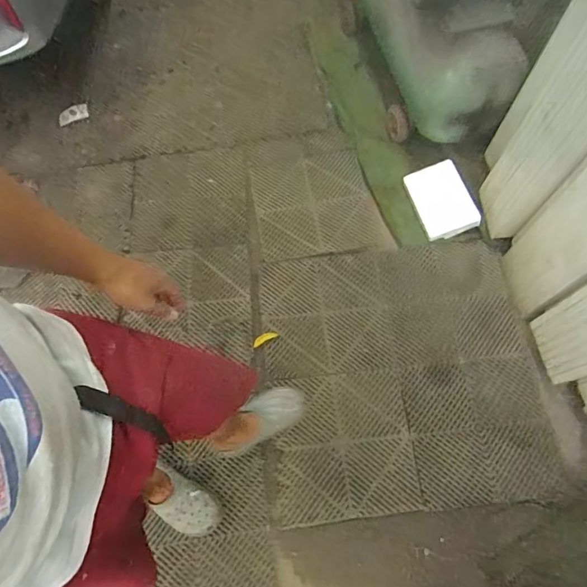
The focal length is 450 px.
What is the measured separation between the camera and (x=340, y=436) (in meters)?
1.32

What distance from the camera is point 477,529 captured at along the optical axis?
3.966 ft

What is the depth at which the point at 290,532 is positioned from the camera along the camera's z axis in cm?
123.1

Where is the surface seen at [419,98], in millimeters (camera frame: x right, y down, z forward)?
(438, -677, 1550)

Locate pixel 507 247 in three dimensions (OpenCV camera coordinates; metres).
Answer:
(0.691, -0.149, 1.440)

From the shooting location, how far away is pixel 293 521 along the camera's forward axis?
1231 millimetres

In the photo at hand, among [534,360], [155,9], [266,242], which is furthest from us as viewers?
[155,9]

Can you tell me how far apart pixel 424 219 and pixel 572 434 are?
0.79m

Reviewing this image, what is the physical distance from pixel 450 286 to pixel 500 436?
47.7 centimetres

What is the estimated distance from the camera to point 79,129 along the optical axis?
5.663 feet

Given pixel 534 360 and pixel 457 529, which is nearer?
pixel 457 529

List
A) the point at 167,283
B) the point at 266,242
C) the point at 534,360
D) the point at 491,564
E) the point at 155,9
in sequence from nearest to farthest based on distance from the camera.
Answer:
the point at 167,283 → the point at 491,564 → the point at 534,360 → the point at 266,242 → the point at 155,9

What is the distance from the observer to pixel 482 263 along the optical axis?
1.48 meters

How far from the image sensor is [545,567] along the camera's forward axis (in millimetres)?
1162

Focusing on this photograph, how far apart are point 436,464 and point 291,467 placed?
414 millimetres

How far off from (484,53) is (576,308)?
76.1 centimetres

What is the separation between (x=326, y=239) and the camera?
1.54 m

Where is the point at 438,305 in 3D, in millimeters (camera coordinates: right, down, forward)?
(470, 39, 1445)

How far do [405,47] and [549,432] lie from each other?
1338 millimetres

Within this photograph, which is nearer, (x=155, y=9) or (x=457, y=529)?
(x=457, y=529)

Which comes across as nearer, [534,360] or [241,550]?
[241,550]

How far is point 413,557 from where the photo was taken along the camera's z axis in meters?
1.20

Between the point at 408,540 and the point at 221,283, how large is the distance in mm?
943
